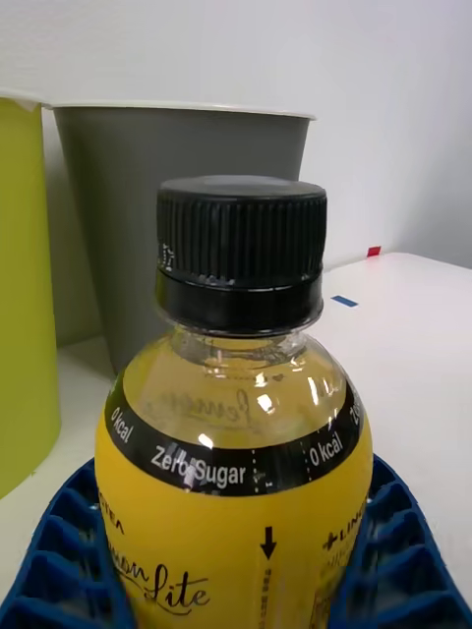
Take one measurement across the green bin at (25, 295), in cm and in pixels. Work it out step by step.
Physical size ≈ 22.8 cm
Edges: (30, 100), (30, 474)
Size in the image = 474 - 100 = 374 px
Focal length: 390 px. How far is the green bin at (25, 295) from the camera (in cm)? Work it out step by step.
Distance = focal length · physical size / size in the image = 390 · 22.8 / 374 = 23.8 cm
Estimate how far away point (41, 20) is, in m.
0.309
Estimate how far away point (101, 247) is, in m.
0.290
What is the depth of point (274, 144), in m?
0.252
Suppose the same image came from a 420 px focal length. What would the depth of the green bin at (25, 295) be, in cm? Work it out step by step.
Distance = focal length · physical size / size in the image = 420 · 22.8 / 374 = 25.6 cm
